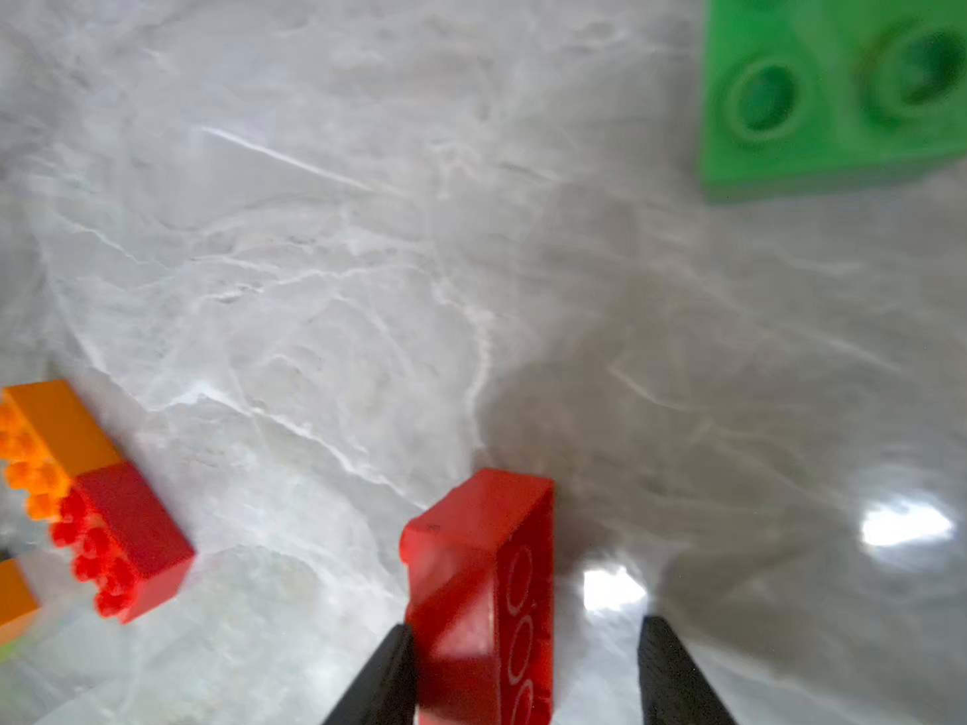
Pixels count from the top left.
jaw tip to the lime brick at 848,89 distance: 10.4cm
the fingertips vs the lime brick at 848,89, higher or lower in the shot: lower
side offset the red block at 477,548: left: 0.8cm
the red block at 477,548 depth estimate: 8.2cm
